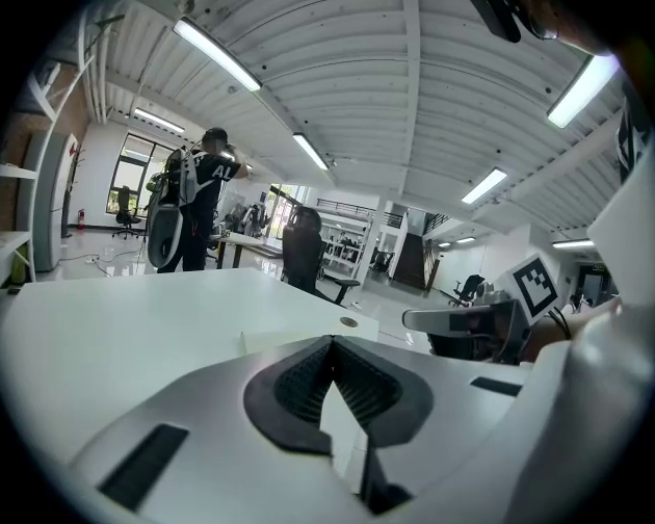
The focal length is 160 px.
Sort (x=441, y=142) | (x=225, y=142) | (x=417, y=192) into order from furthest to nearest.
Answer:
(x=417, y=192), (x=441, y=142), (x=225, y=142)

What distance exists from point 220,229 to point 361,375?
1666 mm

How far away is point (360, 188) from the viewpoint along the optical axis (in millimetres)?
3904

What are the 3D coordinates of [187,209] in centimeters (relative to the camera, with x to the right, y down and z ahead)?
(-100.1, -37.5, 87.4)

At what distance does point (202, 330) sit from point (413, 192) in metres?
4.372

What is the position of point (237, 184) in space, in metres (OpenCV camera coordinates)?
(-2.844, -2.447, 4.272)

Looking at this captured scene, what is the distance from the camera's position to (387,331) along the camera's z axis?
2159 mm

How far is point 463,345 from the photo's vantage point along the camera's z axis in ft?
0.450

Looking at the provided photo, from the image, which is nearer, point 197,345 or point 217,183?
point 197,345

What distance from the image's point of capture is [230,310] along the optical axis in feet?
1.086

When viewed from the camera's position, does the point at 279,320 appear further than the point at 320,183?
No

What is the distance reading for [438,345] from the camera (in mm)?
160

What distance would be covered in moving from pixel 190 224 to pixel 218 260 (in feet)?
3.405

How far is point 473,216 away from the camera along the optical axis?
2949 millimetres

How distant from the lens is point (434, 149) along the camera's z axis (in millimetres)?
1791

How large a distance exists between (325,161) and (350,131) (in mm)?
833

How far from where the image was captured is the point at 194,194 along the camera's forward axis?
89.0 centimetres
